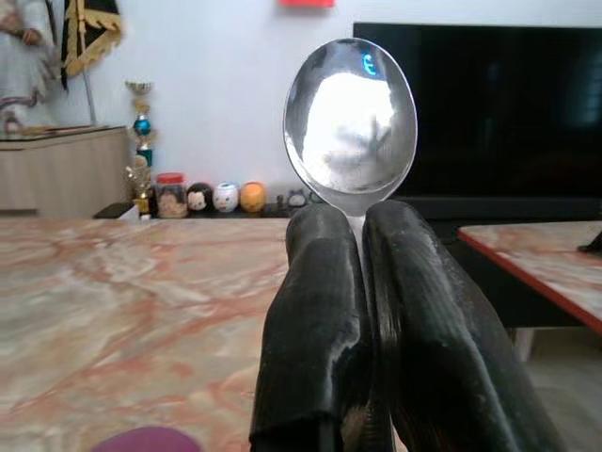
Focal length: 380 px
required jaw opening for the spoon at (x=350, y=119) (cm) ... 4
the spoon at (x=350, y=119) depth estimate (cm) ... 11
